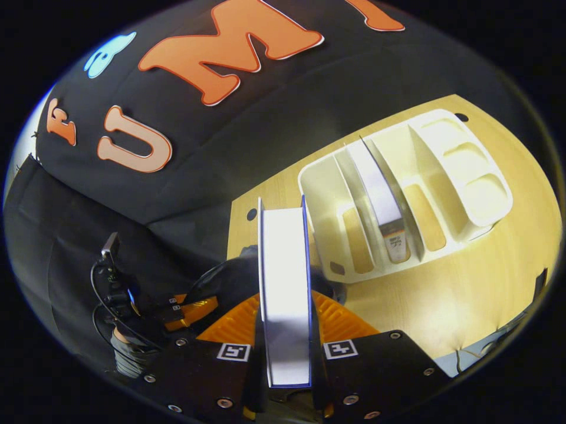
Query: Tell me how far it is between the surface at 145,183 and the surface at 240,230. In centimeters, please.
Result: They're about 47.5 centimeters apart.
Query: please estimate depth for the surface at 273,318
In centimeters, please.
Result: 11.5 centimeters from the camera.
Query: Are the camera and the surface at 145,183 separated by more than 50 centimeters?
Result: Yep
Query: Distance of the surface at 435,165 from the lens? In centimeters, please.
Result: The camera is 23.7 centimeters from the surface at 435,165.
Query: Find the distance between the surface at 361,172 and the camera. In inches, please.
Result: 8.8 inches from the camera.
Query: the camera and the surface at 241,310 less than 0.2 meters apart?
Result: Yep
